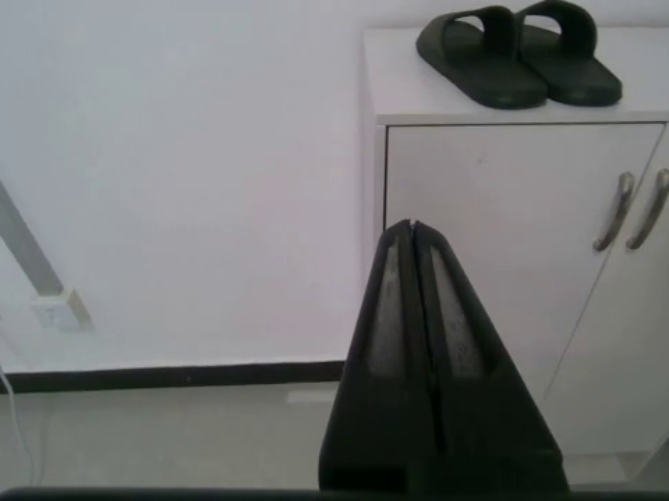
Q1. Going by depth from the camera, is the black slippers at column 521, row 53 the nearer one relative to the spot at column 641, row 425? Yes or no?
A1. yes

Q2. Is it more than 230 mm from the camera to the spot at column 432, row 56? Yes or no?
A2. yes

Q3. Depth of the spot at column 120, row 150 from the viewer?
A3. about 531 mm

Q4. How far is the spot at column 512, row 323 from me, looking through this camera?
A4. about 410 mm

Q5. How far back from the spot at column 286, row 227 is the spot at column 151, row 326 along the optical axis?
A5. about 110 mm

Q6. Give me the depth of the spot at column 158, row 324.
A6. about 698 mm

